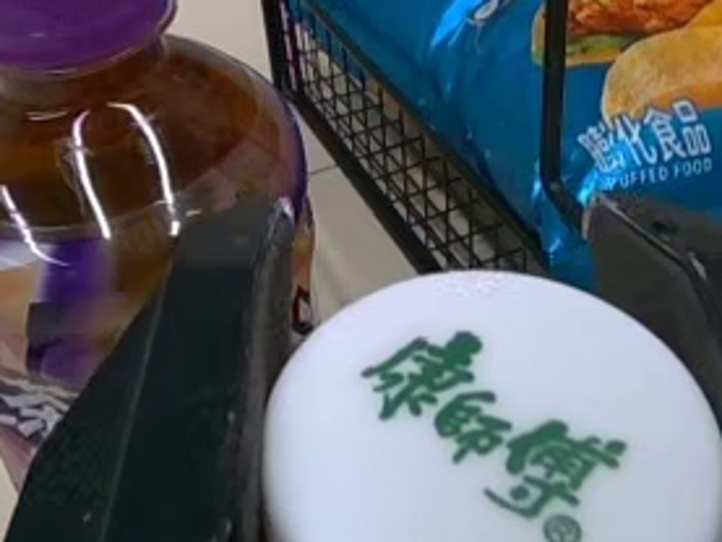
Input: Pixel (358, 152) is less than 520 mm from camera, true?
1. No
2. Yes
Output: 2
Input: Pixel (368, 204) is less than 140 mm from camera, true?
1. No
2. Yes
Output: 1
Input: Pixel (587, 105) is less than 460 mm from camera, true?
1. No
2. Yes
Output: 2
Input: Pixel (347, 436) is less than 55 mm from camera, true?
1. Yes
2. No
Output: 2
Input: Pixel (655, 92) is less than 400 mm from camera, true?
1. No
2. Yes
Output: 2
Input: Pixel (87, 22) is less than 100 mm from camera, true?
1. No
2. Yes
Output: 1
Input: What's the distance to pixel (697, 191) from the camera position?
1. 205 mm
2. 890 mm
3. 427 mm
4. 99 mm
Output: 1
